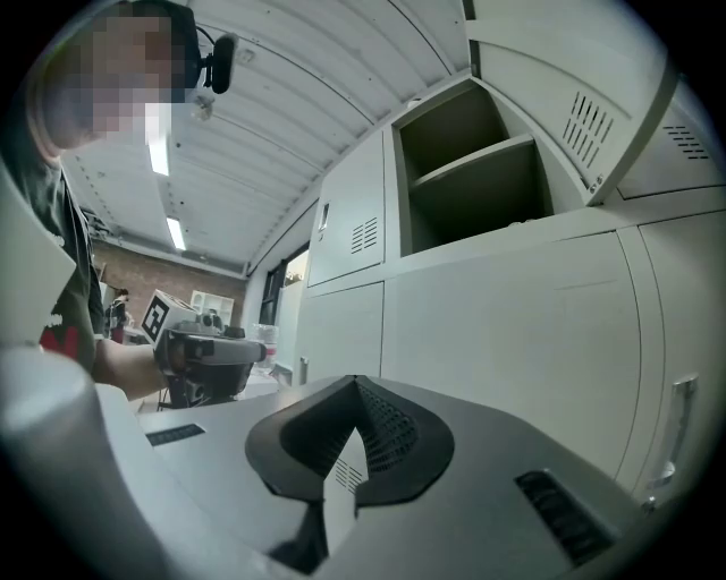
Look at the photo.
- What is the distance between the spot at 314,133 and the spot at 490,400, measured point to point (m)?
- About 1.94 m
- Ranking the spot at 292,292 and the spot at 277,284 by distance from the camera, which comes out farther?
- The spot at 277,284
- Is the spot at 314,133 less than 0.5 m from the camera?
- No
- Camera distance of the spot at 242,231 (m)?
- About 2.64 m
- Between the spot at 490,400 and the spot at 351,292, which is at greater depth?
- The spot at 351,292
- What distance separates the spot at 281,346 from the camera (m)?
- About 2.75 m
- Could you tell me how far apart the spot at 281,346 and the spot at 277,284 really are (m)?
- About 1.22 m
